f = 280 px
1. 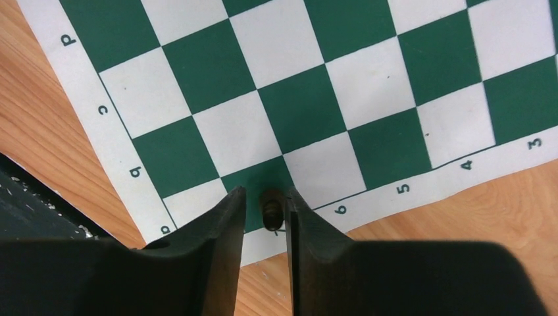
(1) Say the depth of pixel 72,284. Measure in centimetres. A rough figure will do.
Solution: Approximately 3cm
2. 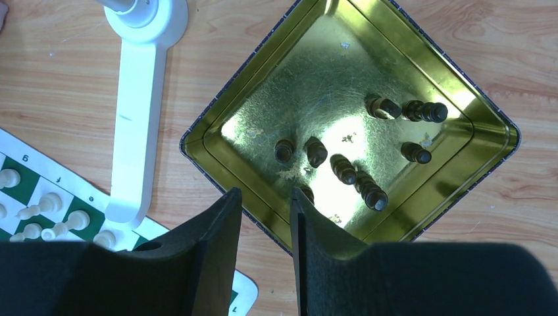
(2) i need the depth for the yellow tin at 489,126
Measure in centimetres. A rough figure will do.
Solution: Approximately 21cm
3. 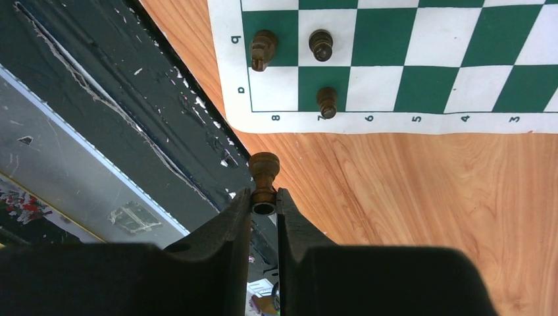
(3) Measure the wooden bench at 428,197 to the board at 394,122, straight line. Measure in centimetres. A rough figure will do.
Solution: Approximately 10cm
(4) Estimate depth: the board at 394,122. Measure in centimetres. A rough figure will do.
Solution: Approximately 23cm
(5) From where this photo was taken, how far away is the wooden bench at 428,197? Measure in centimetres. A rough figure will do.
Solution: Approximately 28cm
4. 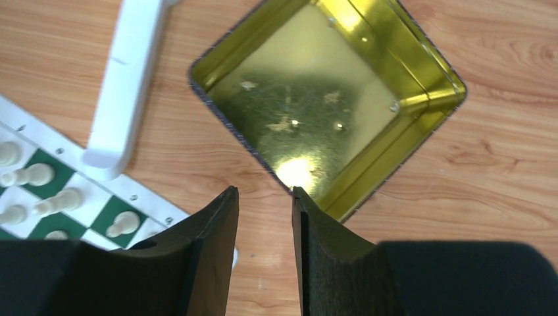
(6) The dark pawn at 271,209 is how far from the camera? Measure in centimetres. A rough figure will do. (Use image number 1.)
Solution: Approximately 14cm
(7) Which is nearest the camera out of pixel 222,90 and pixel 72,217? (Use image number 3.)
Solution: Pixel 222,90
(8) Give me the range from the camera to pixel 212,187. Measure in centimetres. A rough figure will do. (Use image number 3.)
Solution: Approximately 29cm
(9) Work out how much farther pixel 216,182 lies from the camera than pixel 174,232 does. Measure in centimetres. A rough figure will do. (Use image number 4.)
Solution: Approximately 18cm
